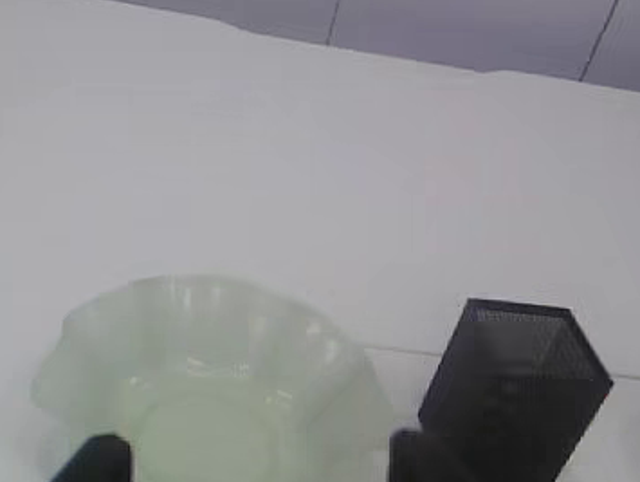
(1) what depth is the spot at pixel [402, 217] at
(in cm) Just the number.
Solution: 85.9
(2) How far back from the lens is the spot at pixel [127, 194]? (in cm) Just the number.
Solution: 77.8
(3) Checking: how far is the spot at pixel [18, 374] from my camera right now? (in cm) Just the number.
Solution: 57.5
